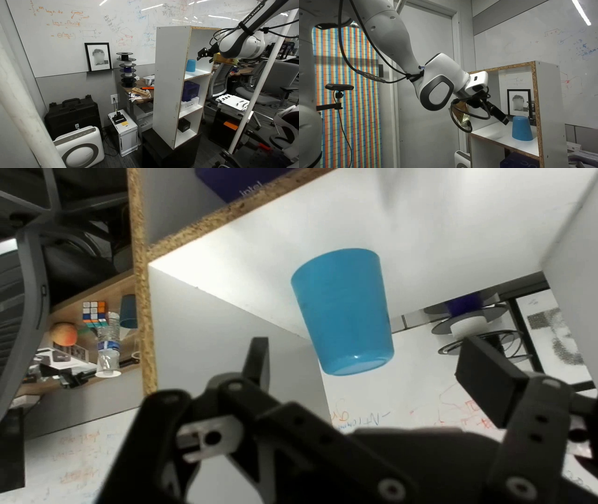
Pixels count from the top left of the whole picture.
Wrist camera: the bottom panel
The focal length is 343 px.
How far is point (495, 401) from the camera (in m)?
0.124
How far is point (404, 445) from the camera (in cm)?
8.7
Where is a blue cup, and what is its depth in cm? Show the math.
Position in the image: (346, 313)
Endpoints: (332, 252), (352, 374)
Size in the image = √((352 - 332)² + (374 - 252)²) = 124 px
Actual size ≈ 10.2 cm
Distance = focal length × actual size / size in the image = 343 × 10.2 / 124 = 28.2 cm
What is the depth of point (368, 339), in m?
0.275
